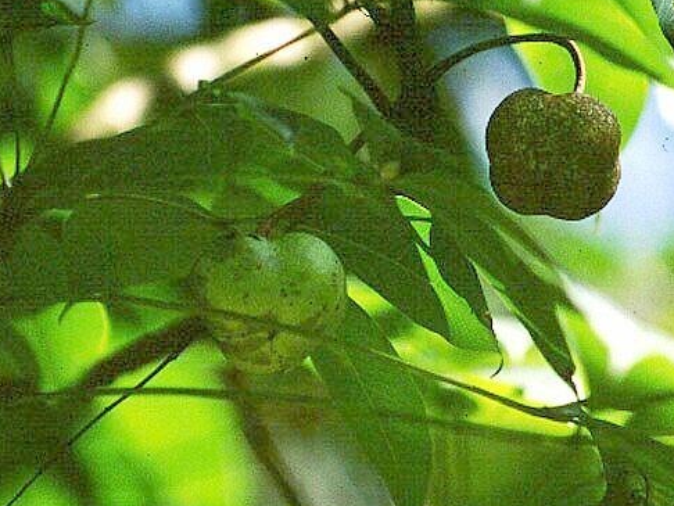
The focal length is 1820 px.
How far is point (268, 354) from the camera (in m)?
0.509
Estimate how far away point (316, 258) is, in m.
0.511
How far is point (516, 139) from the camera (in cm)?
56.9
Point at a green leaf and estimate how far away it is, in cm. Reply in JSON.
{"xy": [187, 154], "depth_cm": 52.3}
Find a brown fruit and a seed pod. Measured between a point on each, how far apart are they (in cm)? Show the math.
Brown fruit: pixel (554, 154), depth ~ 56.2 cm
Seed pod: pixel (273, 298), depth ~ 50.2 cm
Difference in the image plane ~ 9.2 cm
Depth difference = 56.2 - 50.2 = 6.0 cm
Total distance = sqrt(difference in the image plane**2 + depth difference**2) = sqrt(9.2**2 + 6.0**2) = 11.0 cm
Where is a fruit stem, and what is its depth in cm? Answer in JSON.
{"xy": [509, 42], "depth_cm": 55.4}
